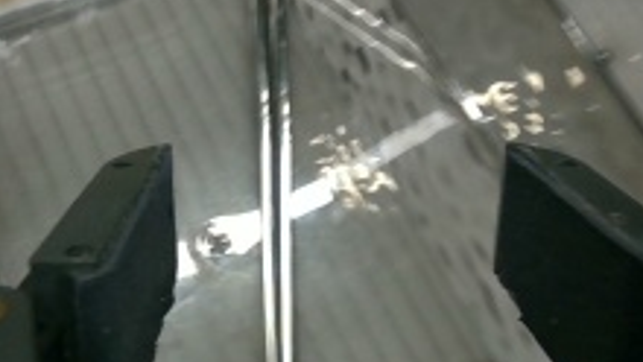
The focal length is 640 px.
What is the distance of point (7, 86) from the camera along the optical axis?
244 mm

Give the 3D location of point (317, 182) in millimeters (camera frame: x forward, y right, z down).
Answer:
(254, -2, 0)

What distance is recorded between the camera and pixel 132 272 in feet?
0.252

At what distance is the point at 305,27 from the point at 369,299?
0.116 meters

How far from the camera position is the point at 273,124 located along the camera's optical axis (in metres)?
0.257

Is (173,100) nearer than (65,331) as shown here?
No

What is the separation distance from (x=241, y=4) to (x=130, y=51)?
2.06 inches

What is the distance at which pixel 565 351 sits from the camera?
89 mm

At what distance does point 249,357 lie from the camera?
0.227 metres

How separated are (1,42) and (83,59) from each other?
3.4cm

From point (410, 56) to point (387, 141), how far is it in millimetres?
46

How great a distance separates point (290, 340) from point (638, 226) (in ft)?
0.558

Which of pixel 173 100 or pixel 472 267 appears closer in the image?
pixel 472 267

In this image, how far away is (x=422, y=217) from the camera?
24.7 centimetres

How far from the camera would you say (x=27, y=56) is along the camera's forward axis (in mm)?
250

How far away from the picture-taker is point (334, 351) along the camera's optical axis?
234 millimetres

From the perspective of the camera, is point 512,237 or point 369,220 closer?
point 512,237

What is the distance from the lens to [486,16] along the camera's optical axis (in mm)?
243

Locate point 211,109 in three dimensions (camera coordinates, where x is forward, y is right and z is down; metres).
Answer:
(0.255, -0.045, -0.029)

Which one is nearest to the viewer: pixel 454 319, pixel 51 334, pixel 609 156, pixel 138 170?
pixel 51 334

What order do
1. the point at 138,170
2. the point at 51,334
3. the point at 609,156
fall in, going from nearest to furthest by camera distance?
the point at 51,334 < the point at 138,170 < the point at 609,156

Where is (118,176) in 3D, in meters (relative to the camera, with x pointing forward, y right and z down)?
(0.090, -0.029, -0.001)

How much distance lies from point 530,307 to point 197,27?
8.16 inches
